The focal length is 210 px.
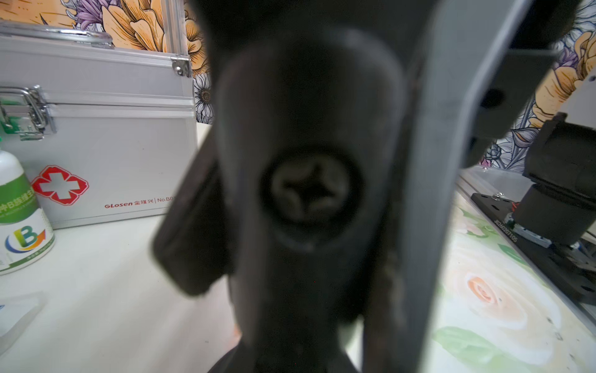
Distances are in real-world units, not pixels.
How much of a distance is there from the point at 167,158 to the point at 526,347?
36.7 cm

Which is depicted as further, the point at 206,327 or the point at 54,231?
the point at 54,231

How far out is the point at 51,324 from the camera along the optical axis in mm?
148

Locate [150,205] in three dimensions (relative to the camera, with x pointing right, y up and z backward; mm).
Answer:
(-165, -27, -244)

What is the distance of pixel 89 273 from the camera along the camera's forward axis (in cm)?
18.4

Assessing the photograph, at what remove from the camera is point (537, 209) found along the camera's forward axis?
282 mm

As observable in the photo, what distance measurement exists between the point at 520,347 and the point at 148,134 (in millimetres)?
377

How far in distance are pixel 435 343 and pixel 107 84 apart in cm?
34.3

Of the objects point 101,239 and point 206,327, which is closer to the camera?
point 206,327

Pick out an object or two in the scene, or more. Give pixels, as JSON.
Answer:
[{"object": "cross-head screw", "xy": [310, 190]}]

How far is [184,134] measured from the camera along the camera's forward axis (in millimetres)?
226

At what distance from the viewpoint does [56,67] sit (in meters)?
0.17

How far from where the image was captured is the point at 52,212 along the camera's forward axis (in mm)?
209

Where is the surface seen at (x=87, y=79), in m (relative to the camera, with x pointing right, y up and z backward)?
(-0.175, 0.081, -0.179)

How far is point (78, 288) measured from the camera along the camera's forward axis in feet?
0.56

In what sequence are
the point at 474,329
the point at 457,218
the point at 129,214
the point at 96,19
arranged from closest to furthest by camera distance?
the point at 474,329 < the point at 129,214 < the point at 457,218 < the point at 96,19

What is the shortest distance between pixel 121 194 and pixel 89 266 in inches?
2.74

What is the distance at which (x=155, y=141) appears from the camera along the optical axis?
218 millimetres
